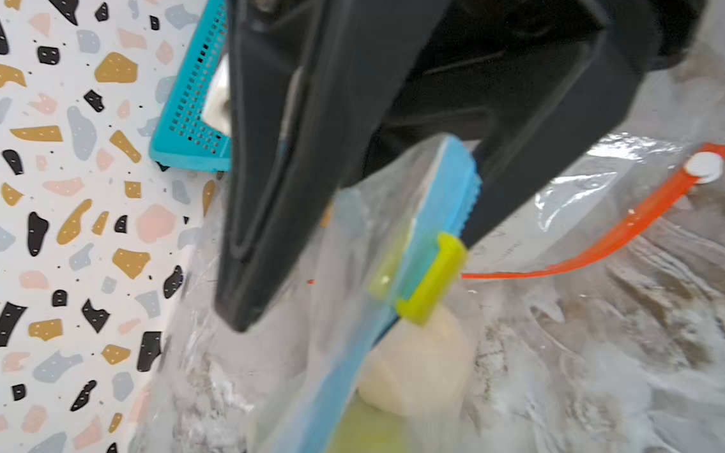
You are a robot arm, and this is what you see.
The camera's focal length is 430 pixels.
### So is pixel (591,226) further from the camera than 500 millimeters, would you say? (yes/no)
No

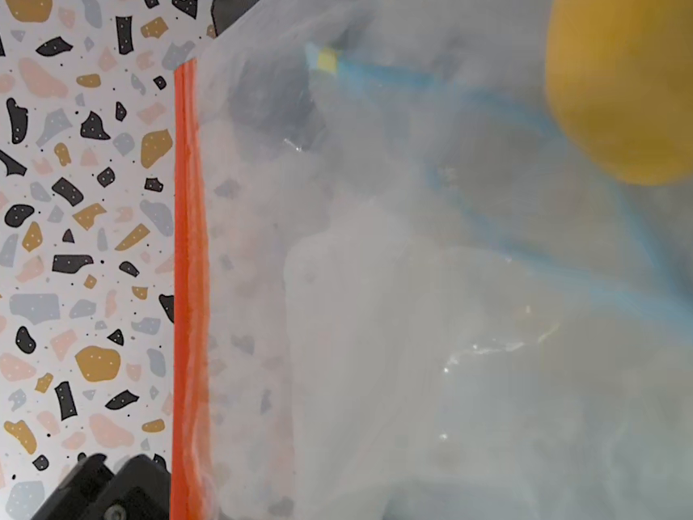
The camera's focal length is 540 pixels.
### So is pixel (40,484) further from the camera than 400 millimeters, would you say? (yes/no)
Yes

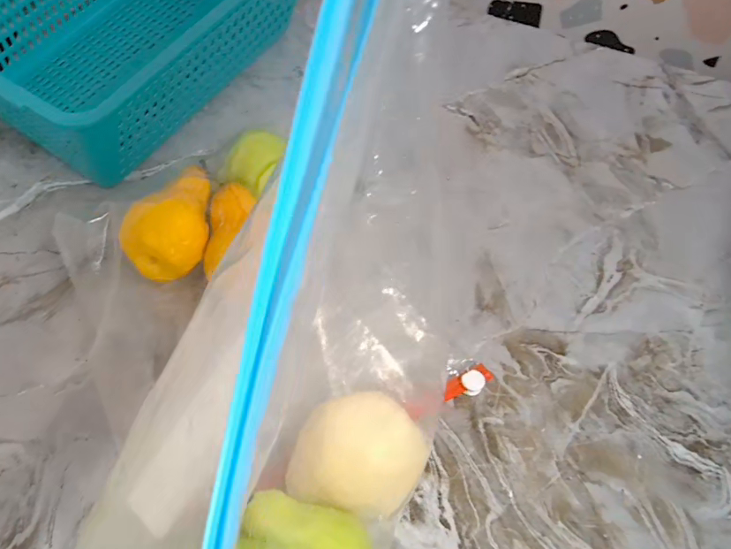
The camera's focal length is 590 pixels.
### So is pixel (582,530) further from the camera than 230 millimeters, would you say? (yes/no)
Yes

